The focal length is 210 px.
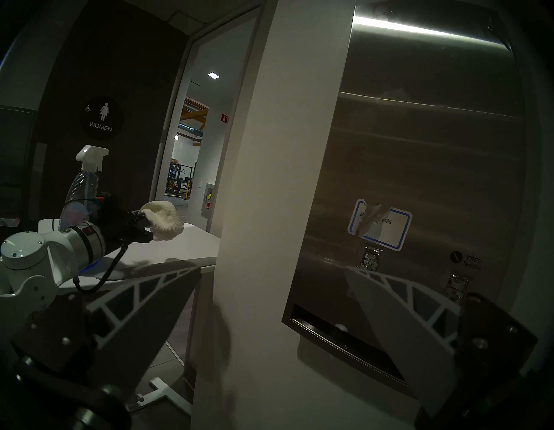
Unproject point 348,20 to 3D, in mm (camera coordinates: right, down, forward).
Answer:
(170, -437, 401)

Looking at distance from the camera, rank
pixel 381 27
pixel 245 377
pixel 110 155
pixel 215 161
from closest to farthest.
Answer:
pixel 381 27, pixel 245 377, pixel 110 155, pixel 215 161

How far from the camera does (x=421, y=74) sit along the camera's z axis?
27.0 cm

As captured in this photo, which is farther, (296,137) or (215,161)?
(215,161)

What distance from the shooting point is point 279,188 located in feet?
1.612

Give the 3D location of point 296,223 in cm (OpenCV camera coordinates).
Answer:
(5.0, 2.2, 45.6)

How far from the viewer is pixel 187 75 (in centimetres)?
166.6

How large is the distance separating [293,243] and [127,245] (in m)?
0.333

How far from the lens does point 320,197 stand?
362 millimetres

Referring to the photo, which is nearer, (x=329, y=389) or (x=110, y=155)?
(x=329, y=389)

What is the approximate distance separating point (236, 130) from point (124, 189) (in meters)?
1.074

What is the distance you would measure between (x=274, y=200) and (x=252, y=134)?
0.208 meters

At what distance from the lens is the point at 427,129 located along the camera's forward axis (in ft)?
0.876

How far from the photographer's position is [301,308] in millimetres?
378

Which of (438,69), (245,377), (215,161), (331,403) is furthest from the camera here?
(215,161)

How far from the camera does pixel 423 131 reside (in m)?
0.270

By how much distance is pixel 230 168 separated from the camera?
104.9cm

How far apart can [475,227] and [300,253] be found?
0.263 meters

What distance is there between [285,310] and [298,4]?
2.609ft

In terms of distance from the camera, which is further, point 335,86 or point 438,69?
point 335,86

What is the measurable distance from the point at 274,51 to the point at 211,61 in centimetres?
239.8

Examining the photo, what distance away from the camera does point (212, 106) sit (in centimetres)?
390.1

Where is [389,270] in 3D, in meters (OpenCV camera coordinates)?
(0.166, 0.082, 0.287)
